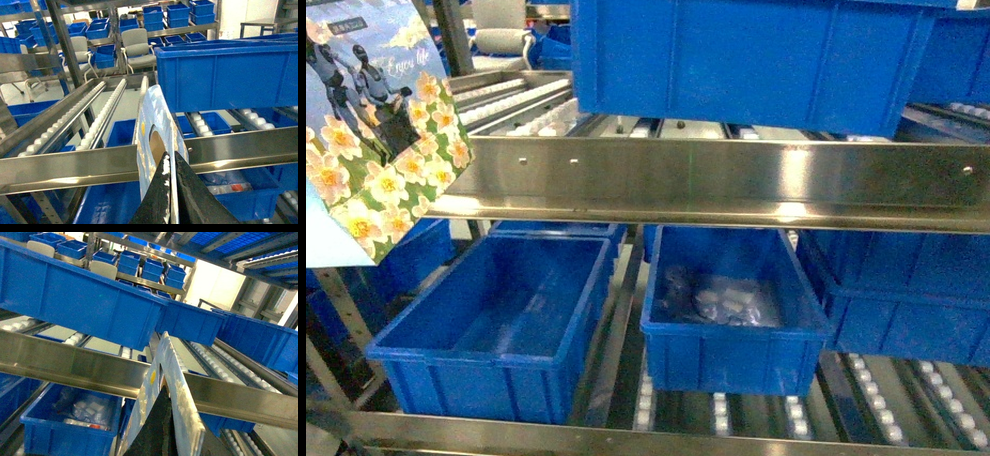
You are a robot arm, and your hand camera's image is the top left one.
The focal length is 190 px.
**Pixel (13, 172) to the bag at (156, 116), how far in cm?**
approx. 46.8 cm

**Pixel (67, 126): how much farther than pixel (172, 167) in cm?**
approx. 60.8 cm

**what depth is pixel (196, 182) at
Report lengths in cm.**
approx. 7.4 cm

